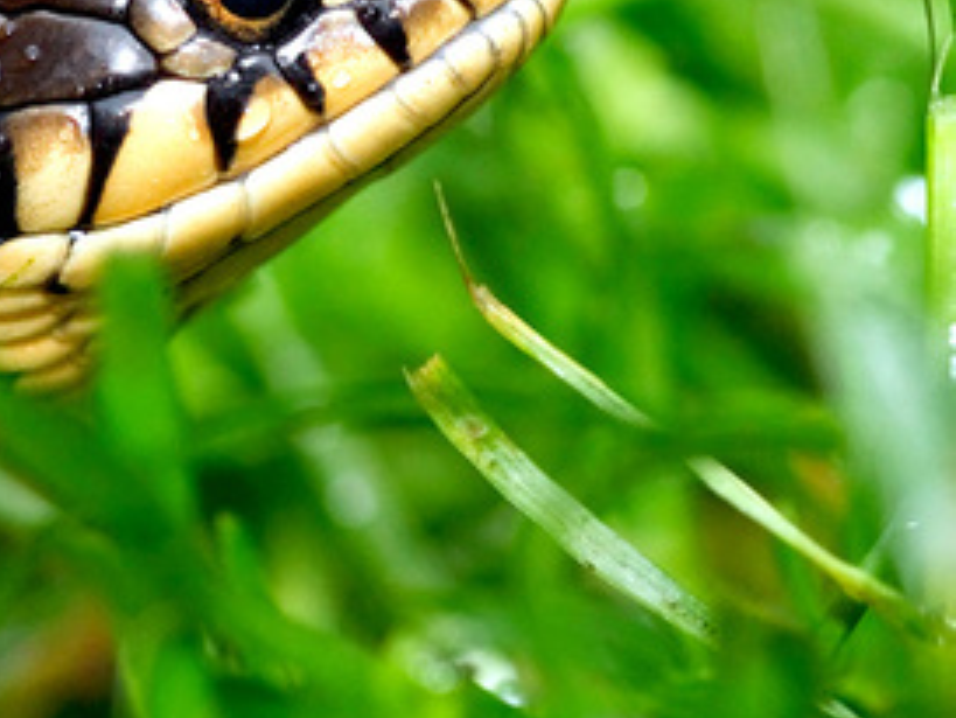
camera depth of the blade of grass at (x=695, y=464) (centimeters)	11.9
